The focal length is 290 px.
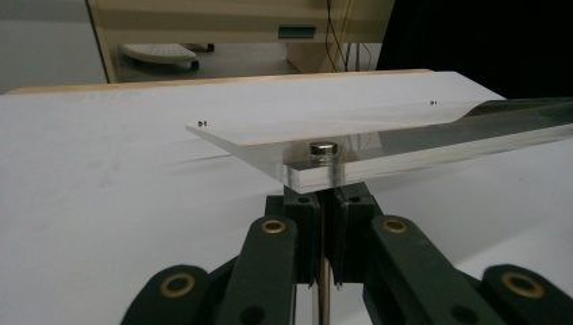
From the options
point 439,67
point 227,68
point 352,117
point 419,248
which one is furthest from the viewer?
point 227,68

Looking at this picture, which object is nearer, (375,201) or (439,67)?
(375,201)

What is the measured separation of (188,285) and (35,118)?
374 millimetres

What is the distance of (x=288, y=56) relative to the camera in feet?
6.80

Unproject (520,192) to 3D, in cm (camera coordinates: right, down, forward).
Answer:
(27.3, 3.5, 33.9)

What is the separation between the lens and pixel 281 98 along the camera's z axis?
43.3 cm

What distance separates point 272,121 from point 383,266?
328 mm

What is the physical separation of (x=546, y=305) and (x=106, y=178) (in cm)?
30.4

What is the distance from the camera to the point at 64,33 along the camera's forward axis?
1050 mm

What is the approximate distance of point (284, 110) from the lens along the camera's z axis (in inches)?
15.99

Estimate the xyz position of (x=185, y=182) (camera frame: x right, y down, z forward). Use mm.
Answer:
(-96, 18, 279)

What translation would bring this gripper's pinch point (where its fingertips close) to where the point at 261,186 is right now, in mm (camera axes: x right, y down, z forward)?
(-34, 15, 175)

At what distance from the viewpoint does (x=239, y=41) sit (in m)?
1.39

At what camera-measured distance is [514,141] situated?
0.11 meters

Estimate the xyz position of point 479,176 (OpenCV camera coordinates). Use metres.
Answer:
(0.232, 0.017, 0.352)

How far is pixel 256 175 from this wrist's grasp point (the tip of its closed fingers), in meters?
0.19

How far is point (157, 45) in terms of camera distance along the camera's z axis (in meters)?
1.68

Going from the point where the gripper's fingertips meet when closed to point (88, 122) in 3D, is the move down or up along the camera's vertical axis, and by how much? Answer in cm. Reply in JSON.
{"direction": "up", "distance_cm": 5.3}

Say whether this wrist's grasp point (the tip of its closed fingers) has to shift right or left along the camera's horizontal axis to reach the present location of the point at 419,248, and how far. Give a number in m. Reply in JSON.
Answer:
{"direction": "right", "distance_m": 0.020}

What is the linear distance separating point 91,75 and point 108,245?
4.070ft

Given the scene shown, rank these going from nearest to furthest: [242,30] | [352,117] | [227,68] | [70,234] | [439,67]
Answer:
[70,234] < [352,117] < [439,67] < [242,30] < [227,68]

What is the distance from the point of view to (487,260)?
0.841 ft

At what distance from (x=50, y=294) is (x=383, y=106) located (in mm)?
442

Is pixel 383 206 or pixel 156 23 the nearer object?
pixel 383 206

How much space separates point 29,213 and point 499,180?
477 mm

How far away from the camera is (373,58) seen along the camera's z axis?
1807 mm

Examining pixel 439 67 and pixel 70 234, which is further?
pixel 439 67
